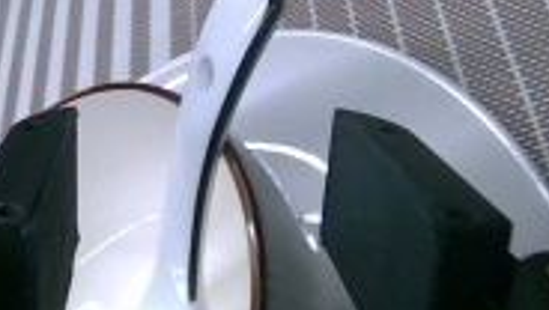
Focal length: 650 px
**What distance separates the spot at pixel (99, 102) from the camera (m)?**
0.160 m.

**How far off is the white spoon at (210, 123) from the spot at pixel (284, 99) (m)?**
0.084 m.

**The spot at pixel (320, 64) to the spot at pixel (517, 126), how far (m)?**
0.054 m.

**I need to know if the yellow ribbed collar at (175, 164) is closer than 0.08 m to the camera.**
Not visible.

